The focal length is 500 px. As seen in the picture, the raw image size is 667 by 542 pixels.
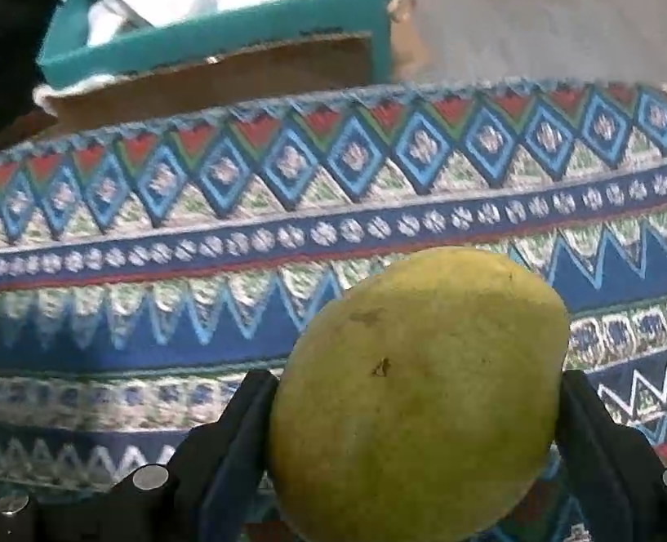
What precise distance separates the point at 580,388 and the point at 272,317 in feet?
0.55

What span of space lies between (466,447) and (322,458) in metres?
0.03

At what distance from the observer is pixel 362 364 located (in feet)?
0.29

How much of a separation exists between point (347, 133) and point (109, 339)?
16.6 centimetres

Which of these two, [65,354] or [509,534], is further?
[65,354]

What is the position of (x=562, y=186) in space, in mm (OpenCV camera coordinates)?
(122, -46, 248)

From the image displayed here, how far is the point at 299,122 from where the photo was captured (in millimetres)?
269

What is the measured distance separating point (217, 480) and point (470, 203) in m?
0.21

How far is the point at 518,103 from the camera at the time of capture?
0.26 metres

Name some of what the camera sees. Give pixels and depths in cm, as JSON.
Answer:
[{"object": "green-yellow mango", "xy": [415, 404], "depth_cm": 8.3}]

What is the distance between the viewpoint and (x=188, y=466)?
0.264 ft

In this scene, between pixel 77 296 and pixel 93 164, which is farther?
pixel 93 164

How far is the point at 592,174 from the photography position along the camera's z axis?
24.6 centimetres

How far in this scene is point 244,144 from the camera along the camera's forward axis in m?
0.27

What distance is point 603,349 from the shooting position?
207mm

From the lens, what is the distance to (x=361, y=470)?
0.275 ft

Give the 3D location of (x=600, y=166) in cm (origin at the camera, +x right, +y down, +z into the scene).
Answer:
(14.5, -5.8, 24.5)
